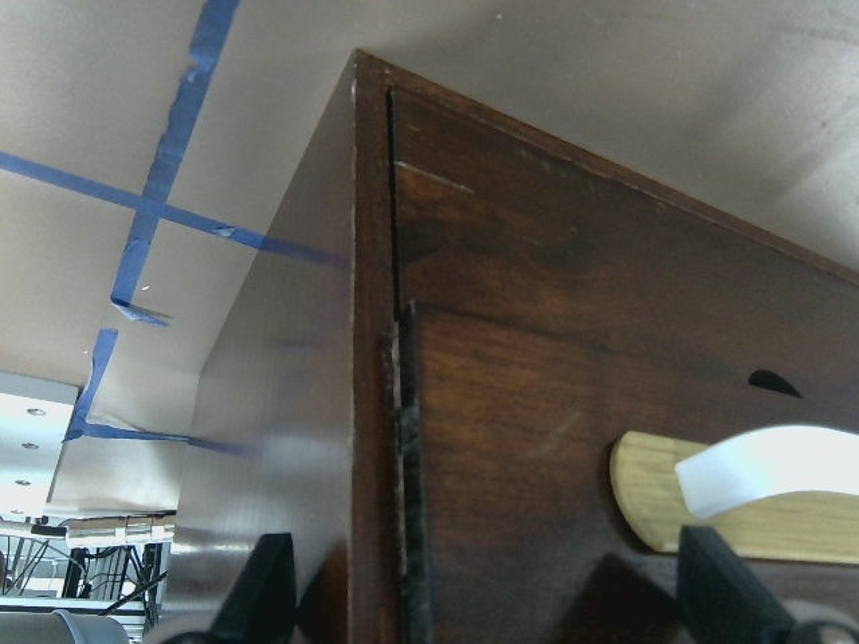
(1) If I'm looking through this camera, how far away is the handle located at [779, 470]?
Solution: 165 mm
(2) Say whether the arm needs to shift left or right to align with the handle located at [779, 470].
Solution: Right
